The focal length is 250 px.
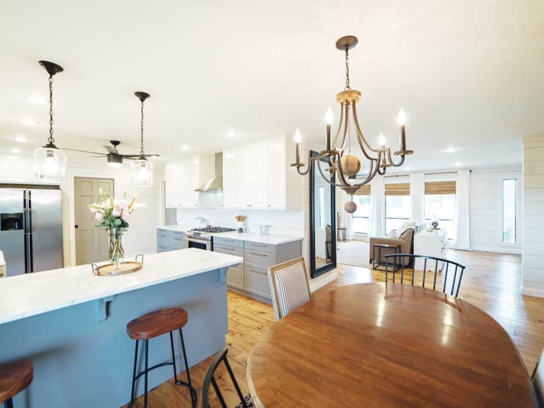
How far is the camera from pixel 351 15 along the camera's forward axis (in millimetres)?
1297

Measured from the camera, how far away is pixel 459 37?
144cm

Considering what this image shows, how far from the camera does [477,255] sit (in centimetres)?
630

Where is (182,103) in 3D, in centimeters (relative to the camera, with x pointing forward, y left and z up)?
(256, 90, 102)

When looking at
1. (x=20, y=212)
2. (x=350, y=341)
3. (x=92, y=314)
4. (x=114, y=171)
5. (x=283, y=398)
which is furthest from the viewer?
(x=114, y=171)

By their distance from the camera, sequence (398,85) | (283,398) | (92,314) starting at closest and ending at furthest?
(283,398)
(92,314)
(398,85)

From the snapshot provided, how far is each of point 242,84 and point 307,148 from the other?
2.05 m

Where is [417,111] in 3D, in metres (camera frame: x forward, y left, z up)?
(2.66, -1.60, 1.01)

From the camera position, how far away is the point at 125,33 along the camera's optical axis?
4.90ft

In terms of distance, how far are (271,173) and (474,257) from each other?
591 centimetres

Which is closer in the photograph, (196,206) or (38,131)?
(38,131)

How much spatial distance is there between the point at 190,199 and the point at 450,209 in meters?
7.43

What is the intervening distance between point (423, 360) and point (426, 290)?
3.44ft

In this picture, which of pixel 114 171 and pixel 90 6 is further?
pixel 114 171

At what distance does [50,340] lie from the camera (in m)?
1.57

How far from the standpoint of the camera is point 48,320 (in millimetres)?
1561

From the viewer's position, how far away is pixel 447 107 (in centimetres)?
254

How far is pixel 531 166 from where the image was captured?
3.60 m

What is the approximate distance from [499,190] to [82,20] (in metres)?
8.92

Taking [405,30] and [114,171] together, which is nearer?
[405,30]

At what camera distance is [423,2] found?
1196 millimetres

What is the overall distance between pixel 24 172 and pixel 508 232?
37.3ft

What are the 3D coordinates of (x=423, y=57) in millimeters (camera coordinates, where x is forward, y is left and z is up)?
(1662, -1040, 1001)
